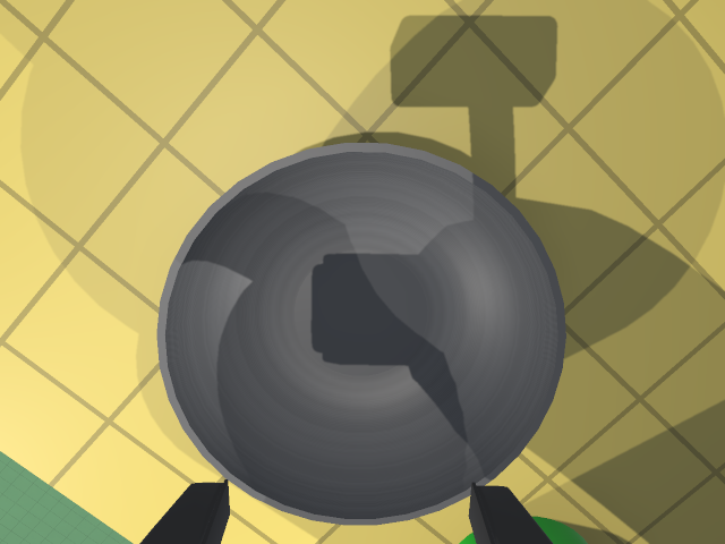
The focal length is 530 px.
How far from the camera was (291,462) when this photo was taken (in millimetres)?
226

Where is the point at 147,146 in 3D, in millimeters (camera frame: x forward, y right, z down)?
(218, -88, -52)

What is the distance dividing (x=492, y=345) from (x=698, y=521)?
156 mm

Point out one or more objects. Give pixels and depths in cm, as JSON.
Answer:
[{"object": "bowl", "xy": [361, 333], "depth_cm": 23.6}]

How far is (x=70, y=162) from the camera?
219mm

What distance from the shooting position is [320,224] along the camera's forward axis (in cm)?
22.1

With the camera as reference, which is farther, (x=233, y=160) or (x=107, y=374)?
(x=107, y=374)

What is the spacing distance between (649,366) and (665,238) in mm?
61

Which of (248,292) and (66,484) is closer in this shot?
(248,292)

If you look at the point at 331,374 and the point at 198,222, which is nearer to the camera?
the point at 198,222

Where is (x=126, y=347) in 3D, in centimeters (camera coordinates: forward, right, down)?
(24.0, -10.7, 3.4)

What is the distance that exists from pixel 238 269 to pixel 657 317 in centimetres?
18.8

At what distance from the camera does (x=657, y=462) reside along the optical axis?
0.260m

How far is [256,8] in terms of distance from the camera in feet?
0.677

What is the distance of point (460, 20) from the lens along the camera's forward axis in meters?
0.209

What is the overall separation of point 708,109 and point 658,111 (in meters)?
0.021

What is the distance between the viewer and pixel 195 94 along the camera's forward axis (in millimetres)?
214

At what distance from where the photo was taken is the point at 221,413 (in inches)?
8.54
